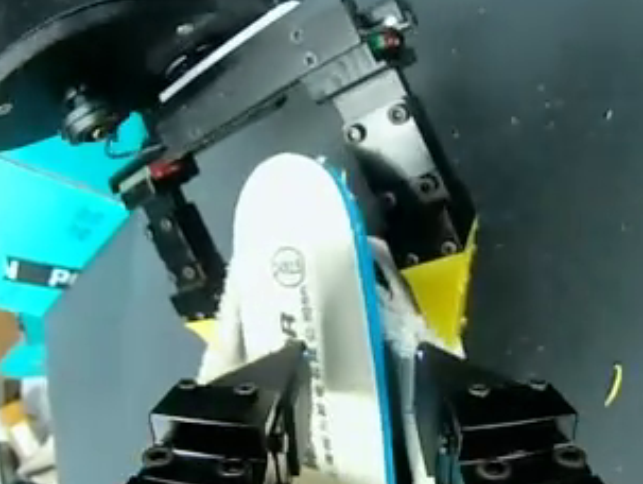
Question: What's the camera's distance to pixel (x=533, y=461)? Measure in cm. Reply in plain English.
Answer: Seen from the camera, pixel (x=533, y=461) lies at a depth of 6.7cm.

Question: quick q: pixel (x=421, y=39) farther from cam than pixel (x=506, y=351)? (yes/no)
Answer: Yes.

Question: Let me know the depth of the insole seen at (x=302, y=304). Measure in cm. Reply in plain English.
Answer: Relative to the camera, the insole seen at (x=302, y=304) sits at a depth of 13.0cm.

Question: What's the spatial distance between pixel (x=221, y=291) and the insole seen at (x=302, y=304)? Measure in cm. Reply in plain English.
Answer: As the crow flies, pixel (x=221, y=291) to the insole seen at (x=302, y=304) is 5.4cm.

